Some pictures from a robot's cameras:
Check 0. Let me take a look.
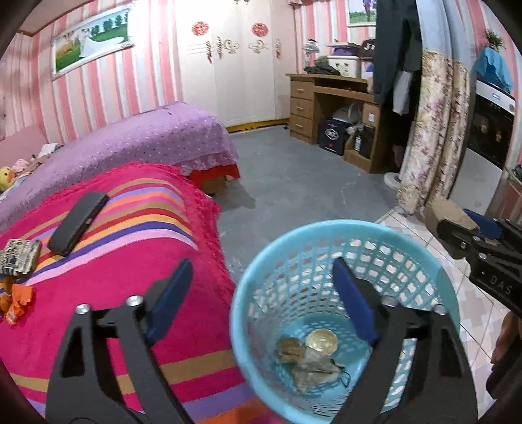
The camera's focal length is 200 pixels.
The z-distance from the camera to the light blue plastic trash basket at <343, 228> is 25 cm.
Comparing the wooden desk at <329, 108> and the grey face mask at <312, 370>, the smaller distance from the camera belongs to the grey face mask.
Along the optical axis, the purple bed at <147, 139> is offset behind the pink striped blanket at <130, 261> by 62 cm.
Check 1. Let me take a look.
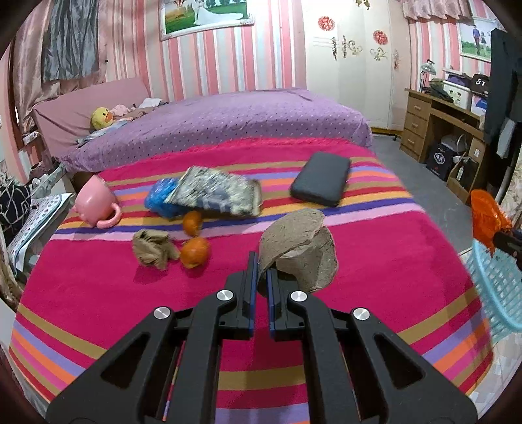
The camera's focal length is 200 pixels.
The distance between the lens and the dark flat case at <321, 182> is 31 cm.
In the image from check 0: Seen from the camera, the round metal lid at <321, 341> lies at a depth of 30 cm.
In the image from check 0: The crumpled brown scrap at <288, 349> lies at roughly 28 cm from the camera.
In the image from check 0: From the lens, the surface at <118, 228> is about 24 cm away.
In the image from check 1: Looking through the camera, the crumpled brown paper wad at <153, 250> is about 20 cm away.
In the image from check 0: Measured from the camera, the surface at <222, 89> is 204 cm away.
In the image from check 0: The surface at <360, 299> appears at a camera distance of 8 cm.
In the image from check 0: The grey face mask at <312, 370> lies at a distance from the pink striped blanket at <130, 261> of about 33 cm.
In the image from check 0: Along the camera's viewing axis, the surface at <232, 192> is 126 cm out.
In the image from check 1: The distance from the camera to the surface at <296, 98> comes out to 135 cm.
